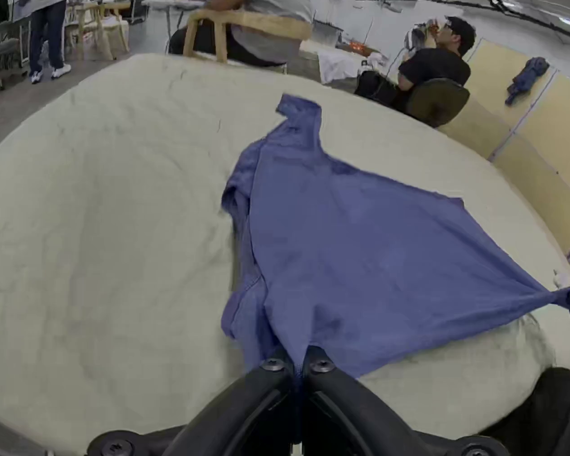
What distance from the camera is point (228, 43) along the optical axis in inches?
36.73

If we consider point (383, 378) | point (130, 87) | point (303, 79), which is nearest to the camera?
point (383, 378)

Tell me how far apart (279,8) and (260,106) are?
634 mm

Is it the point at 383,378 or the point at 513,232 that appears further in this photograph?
the point at 513,232

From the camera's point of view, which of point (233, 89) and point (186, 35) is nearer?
point (233, 89)

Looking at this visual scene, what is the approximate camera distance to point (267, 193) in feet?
1.111

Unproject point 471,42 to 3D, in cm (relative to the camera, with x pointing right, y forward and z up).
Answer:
(110.2, 100.7, 114.8)

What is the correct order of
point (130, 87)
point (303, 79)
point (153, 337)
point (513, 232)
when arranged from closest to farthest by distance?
point (153, 337), point (130, 87), point (513, 232), point (303, 79)

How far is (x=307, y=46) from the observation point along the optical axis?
175.4cm

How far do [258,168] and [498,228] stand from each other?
68.6 centimetres

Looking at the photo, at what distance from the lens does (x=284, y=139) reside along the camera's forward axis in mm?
489

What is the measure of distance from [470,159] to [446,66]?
0.645m

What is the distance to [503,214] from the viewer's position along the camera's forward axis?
0.660m

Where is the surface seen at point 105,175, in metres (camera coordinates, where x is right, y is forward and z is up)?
(-0.269, 0.320, 0.078)

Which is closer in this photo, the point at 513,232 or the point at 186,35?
the point at 513,232

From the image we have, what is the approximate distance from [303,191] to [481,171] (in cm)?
100.5

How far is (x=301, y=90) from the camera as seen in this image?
800 mm

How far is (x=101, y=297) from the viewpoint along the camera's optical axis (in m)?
0.216

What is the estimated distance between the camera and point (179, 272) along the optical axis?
263mm

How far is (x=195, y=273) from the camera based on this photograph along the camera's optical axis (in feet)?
0.880

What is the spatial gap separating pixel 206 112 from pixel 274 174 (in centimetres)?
27.4

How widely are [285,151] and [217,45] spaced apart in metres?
0.867

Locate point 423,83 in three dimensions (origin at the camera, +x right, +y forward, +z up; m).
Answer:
(0.802, 1.223, 0.868)
